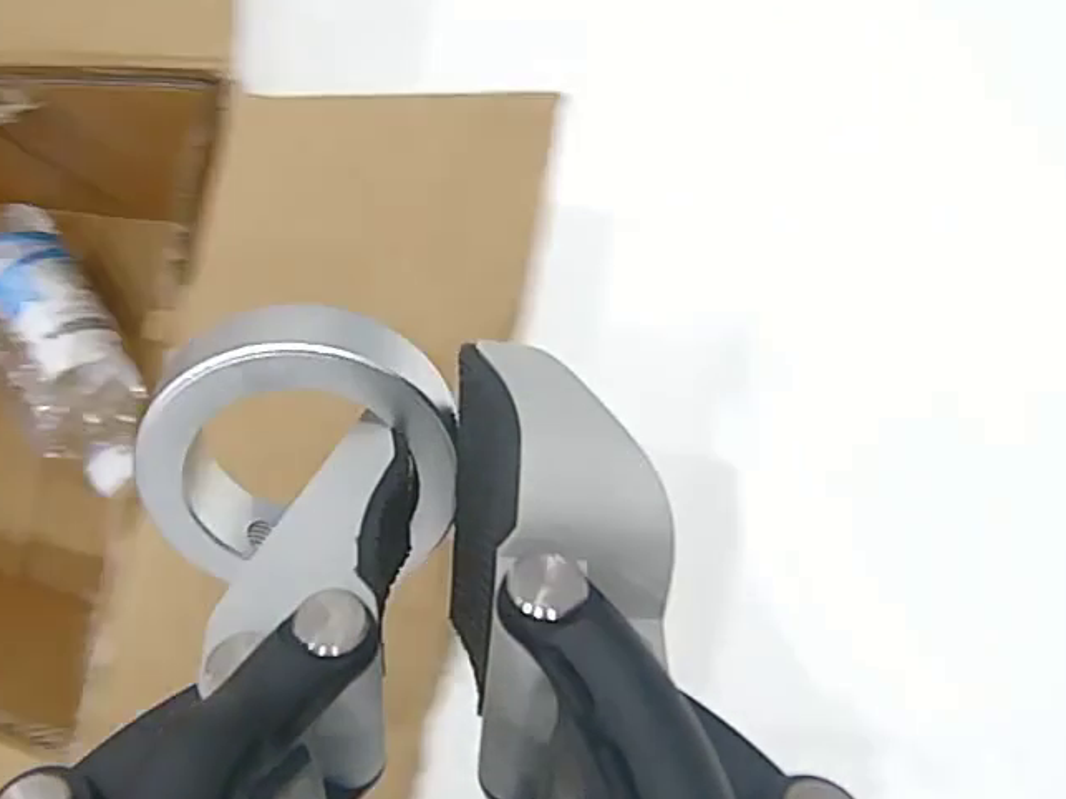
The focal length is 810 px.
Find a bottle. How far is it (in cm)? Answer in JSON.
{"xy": [37, 325], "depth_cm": 41.7}
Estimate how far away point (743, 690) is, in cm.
35.3
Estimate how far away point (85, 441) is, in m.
0.416
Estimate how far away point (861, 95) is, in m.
0.373
